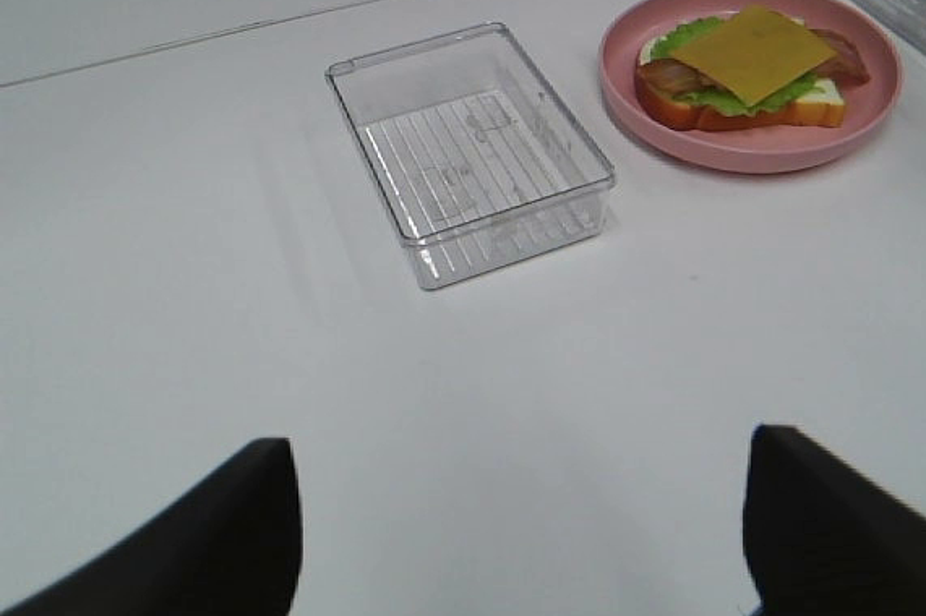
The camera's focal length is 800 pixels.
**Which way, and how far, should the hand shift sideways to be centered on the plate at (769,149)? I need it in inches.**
right 6.6

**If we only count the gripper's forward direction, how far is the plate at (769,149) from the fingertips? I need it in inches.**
16.0

